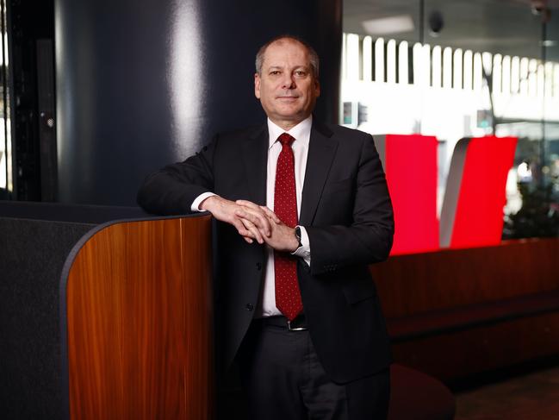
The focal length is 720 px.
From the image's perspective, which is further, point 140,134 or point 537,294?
point 537,294

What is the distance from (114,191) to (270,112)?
1.13 metres

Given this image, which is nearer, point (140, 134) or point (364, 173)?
point (364, 173)

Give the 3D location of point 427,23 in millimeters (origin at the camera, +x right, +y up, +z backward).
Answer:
(1541, 1935, -7492)

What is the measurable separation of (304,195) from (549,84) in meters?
7.72

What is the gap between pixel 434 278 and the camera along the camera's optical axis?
512cm

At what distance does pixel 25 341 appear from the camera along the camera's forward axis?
6.59 ft

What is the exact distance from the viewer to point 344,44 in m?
6.71

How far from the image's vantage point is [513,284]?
5684mm

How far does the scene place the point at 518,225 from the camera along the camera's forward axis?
253 inches

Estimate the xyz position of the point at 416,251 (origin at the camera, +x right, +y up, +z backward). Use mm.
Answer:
(959, -289, -5043)

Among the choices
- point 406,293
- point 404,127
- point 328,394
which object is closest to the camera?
point 328,394

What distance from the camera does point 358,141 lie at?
2.17 meters

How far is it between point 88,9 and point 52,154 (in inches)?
48.3

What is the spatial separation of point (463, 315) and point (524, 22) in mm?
5124

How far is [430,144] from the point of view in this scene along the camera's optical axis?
507cm

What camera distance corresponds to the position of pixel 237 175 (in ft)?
7.25

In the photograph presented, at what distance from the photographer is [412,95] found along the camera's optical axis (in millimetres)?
6961

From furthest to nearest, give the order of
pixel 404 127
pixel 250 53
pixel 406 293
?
pixel 404 127
pixel 406 293
pixel 250 53

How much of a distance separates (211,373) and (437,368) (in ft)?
9.77

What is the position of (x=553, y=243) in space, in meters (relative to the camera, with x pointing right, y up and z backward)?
(2.27, -0.28, -5.97)

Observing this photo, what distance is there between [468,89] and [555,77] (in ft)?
6.41

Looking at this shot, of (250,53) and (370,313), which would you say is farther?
(250,53)
